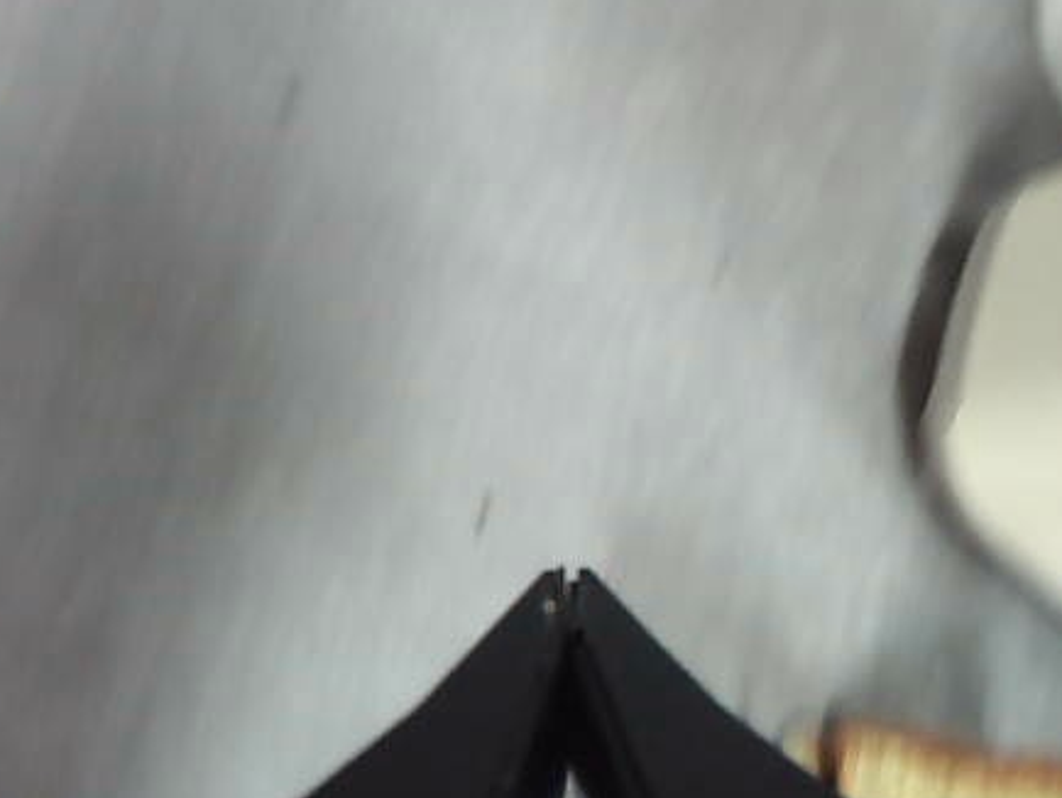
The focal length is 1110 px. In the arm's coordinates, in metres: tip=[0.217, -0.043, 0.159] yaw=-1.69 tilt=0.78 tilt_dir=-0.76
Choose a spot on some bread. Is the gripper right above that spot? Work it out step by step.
Bread: at (894, 772)
Going straight down, the gripper lands at: (235, 632)
Error right in the image ≈ 0.186 m
Error up in the image ≈ -0.039 m
Image right, in the arm's axes = (cos(yaw), sin(yaw)) = (cos(-1.69), sin(-1.69)) = (-0.119, -0.993)
Image up, in the arm's axes = (-sin(yaw), cos(yaw)) = (0.993, -0.119)
Move = error right × image right + error up × image up = 0.186 × (-0.119, -0.993) + (-0.039) × (0.993, -0.119) = (-0.061, -0.180) m
Goal = tip + move = (0.217, -0.043) + (-0.061, -0.180) = (0.156, -0.223) m
Length of the move = √((-0.061)² + (-0.180)²) = 0.190 m
Lined up (within 0.02 m)? 0.190 ≥ 0.02, so no
